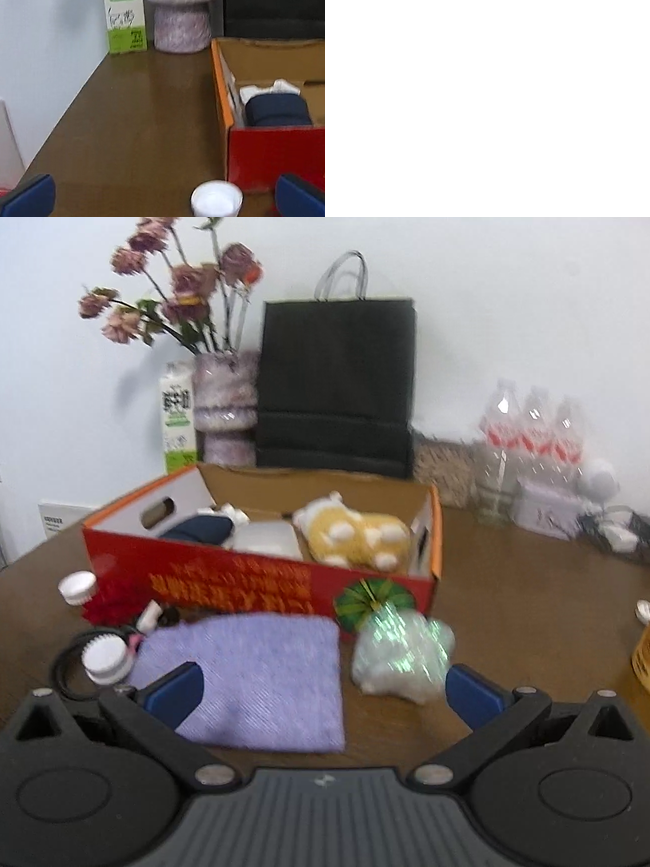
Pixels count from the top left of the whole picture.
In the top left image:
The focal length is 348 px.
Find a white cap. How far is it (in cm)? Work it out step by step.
Position in the image: (216, 205)
Opposite edges: (190, 204), (242, 204)
Span in pixels = 242 - 190 = 52 px
Physical span ~ 4.2 cm
Depth = focal length * physical span / span in pixels = 348 * 4.2 / 52 = 28.1 cm
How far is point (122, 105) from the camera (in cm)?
47.0
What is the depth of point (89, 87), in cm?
53.0
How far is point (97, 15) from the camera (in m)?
0.744
